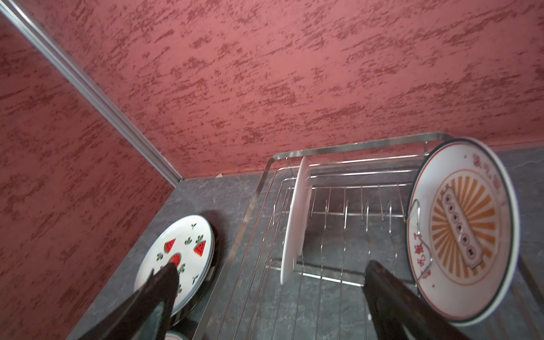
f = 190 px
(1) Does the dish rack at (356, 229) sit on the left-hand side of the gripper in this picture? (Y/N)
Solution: N.
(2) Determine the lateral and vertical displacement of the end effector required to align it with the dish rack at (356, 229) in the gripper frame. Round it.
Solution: 16 centimeters to the right; 16 centimeters down.
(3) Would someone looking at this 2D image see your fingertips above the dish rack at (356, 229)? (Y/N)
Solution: N.
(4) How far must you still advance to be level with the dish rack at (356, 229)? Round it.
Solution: 20 centimeters.
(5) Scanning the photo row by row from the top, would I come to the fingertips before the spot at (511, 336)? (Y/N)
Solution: Y.
